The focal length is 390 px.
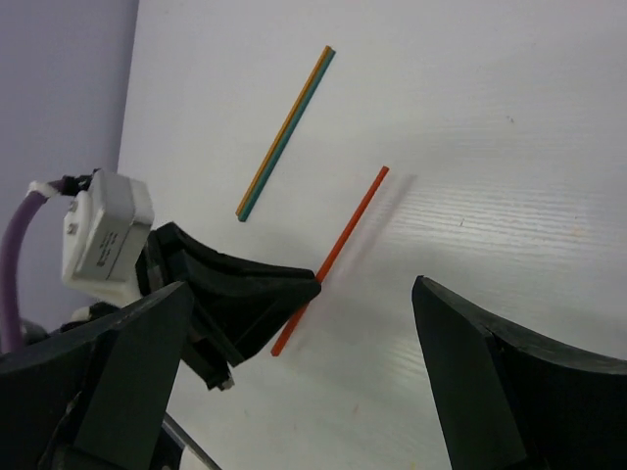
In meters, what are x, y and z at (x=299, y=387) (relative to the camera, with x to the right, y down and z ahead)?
(-0.014, 0.129, 0.333)

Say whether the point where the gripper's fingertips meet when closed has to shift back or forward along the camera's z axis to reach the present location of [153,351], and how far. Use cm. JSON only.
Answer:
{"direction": "back", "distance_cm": 3.6}

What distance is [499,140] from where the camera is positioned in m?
0.231

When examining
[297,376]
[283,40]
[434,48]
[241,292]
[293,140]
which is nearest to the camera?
[241,292]

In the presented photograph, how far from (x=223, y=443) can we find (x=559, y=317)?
0.349 meters

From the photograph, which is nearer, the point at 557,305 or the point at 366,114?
the point at 557,305

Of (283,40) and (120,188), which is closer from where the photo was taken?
(120,188)

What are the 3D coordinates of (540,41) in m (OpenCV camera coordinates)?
(0.129, -0.112, 0.219)

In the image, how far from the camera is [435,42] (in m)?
0.266

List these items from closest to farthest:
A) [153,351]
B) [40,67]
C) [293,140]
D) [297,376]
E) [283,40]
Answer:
[153,351], [297,376], [293,140], [283,40], [40,67]

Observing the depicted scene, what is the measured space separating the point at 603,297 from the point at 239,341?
0.212 m

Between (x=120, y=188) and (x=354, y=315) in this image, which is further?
(x=354, y=315)

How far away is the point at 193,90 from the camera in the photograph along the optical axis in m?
0.515

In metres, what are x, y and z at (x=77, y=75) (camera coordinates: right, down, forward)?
(-0.407, -0.278, 0.655)

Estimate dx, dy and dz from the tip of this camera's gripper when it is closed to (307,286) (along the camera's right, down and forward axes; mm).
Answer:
(-1, 17, 142)

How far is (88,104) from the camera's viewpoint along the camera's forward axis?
673 mm

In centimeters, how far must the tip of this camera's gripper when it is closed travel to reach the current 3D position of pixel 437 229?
13.8

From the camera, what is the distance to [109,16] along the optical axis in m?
0.673

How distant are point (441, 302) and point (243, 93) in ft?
1.245

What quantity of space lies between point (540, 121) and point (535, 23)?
0.193 feet

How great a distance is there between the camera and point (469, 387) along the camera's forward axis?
0.096 meters

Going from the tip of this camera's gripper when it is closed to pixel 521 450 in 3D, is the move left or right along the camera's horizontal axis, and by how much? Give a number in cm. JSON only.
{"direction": "right", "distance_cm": 4.4}

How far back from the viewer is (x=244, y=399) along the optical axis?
0.384 m

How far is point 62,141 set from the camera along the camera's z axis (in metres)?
0.654

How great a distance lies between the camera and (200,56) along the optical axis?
1.672ft

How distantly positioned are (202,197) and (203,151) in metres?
0.059
